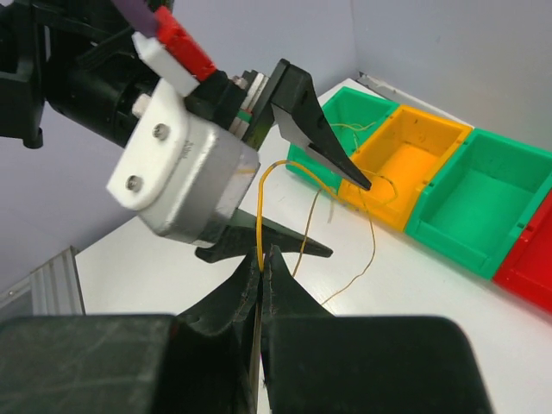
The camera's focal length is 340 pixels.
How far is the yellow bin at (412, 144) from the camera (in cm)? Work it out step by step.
Real size: about 17.9 cm
Edge pixels: (367, 208), (431, 114)
Size in pixels = sqrt((431 - 367)^2 + (208 - 114)^2) = 114 px
Depth = focal length * real size / size in pixels = 340 * 17.9 / 114 = 53.4 cm
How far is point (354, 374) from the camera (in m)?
0.03
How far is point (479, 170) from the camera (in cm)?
52.4
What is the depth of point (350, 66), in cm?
77.1
